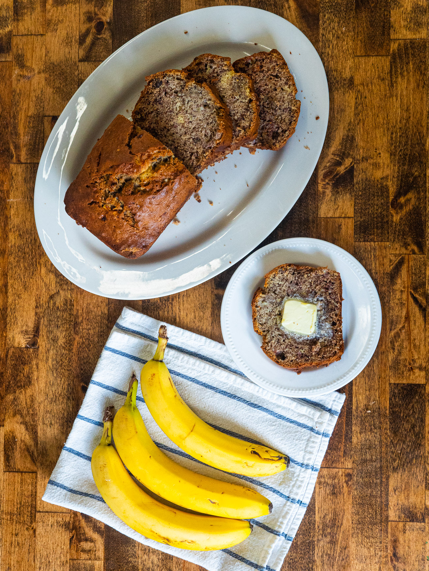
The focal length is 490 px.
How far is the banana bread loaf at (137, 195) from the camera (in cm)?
44.4
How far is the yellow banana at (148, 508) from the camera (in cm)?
50.3
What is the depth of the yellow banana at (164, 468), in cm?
50.5
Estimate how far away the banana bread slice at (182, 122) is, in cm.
46.0
